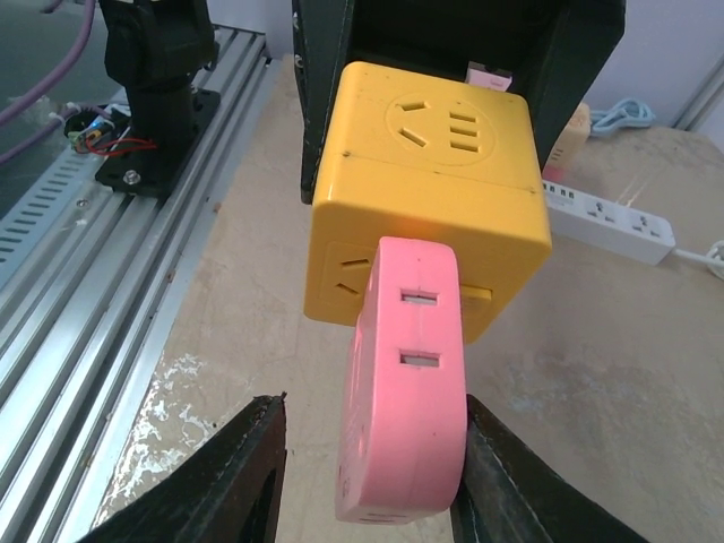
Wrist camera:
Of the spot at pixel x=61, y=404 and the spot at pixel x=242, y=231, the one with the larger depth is the spot at pixel x=242, y=231.
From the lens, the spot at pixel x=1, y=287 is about 33.2 cm away.
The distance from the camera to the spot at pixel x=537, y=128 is 13.9 cm.
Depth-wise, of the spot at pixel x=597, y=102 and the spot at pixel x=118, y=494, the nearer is the spot at pixel x=118, y=494.
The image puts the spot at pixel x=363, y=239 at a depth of 10.7 cm.
